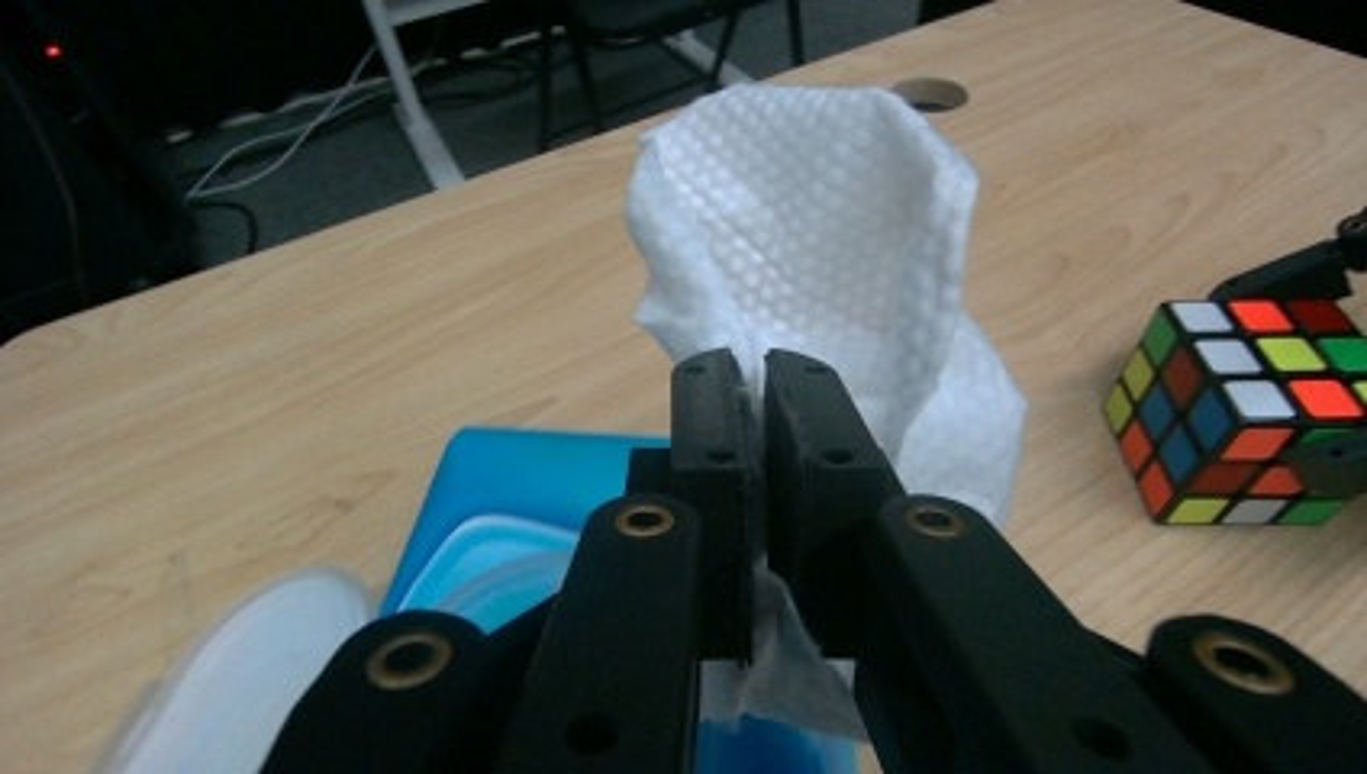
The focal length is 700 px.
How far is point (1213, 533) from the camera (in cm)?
24.1
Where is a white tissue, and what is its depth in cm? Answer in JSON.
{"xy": [855, 259], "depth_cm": 12.3}
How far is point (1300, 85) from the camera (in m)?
0.434
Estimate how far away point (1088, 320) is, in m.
0.313
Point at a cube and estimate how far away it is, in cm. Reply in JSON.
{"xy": [1239, 385], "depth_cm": 21.1}
